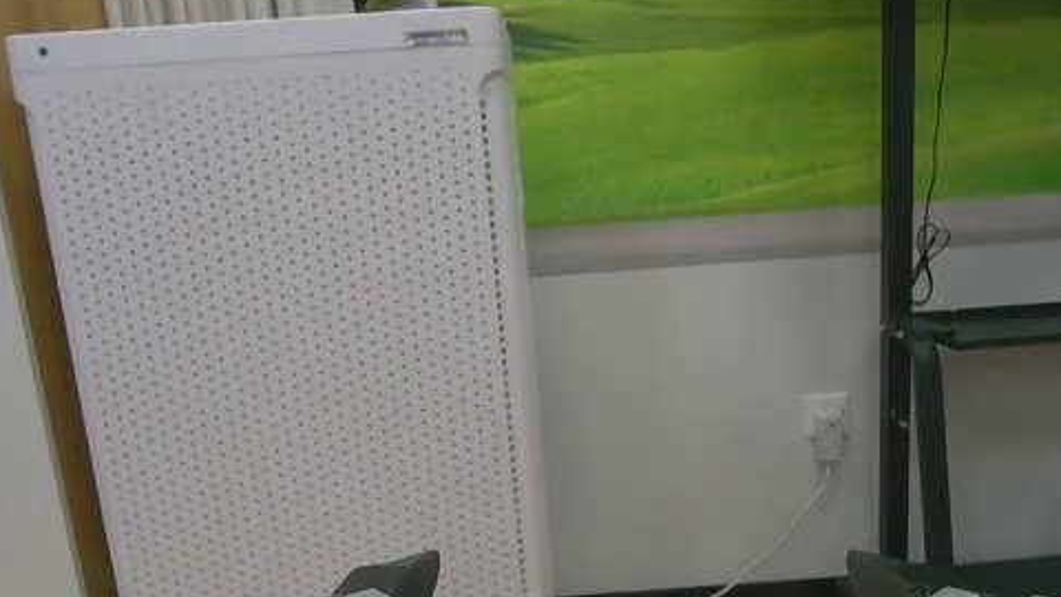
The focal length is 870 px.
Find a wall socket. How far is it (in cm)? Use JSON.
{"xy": [825, 410], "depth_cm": 160.7}
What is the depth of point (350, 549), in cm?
109.8
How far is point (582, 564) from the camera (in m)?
1.680
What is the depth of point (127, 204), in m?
0.998
